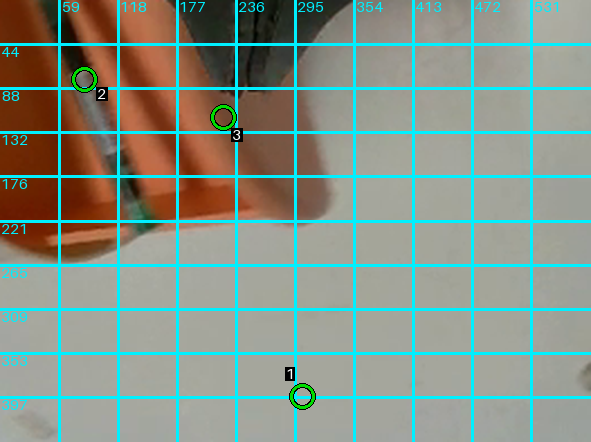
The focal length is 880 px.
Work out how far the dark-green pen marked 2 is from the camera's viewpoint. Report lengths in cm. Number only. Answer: 28.9
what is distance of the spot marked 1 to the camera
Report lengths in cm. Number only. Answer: 57.9
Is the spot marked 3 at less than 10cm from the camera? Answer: No.
